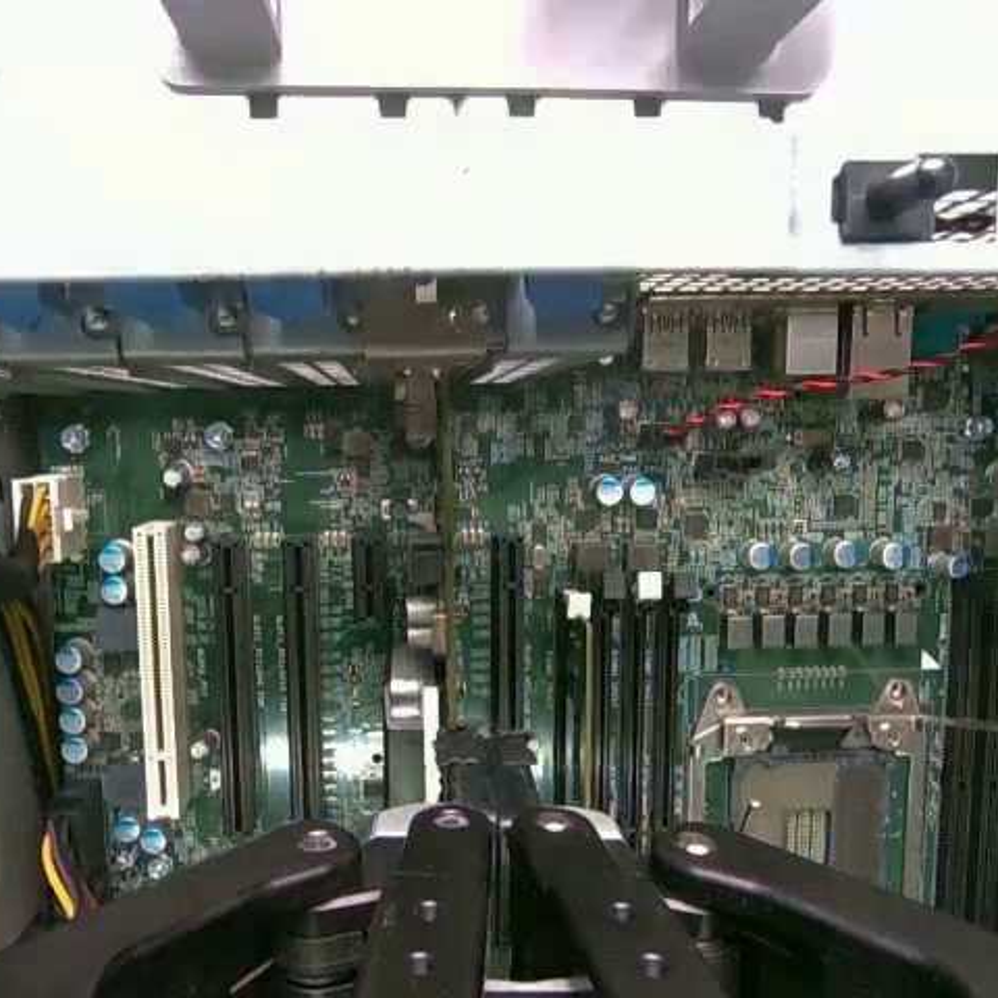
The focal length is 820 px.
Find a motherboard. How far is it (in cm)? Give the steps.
Position in the image: (683, 572)
Opposite edges: (53, 594), (960, 610)
Size in the image = sqrt((960 - 53)^2 + (610 - 594)^2) = 907 px
Actual size ≈ 27.7 cm
Distance from the camera = focal length * actual size / size in the image = 820 * 27.7 / 907 = 25.0 cm
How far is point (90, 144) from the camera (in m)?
0.088
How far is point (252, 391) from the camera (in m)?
0.239
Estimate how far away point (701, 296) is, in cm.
20.5
